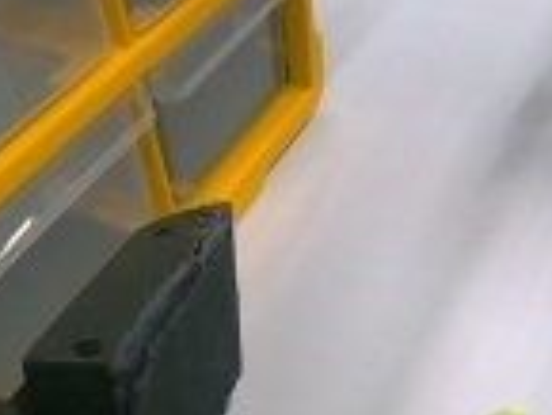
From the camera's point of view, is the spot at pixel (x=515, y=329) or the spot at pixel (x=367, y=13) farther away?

the spot at pixel (x=367, y=13)

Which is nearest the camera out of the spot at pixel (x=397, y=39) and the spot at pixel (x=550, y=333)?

the spot at pixel (x=550, y=333)

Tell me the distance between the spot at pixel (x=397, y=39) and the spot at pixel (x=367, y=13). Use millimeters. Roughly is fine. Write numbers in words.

forty-one millimetres

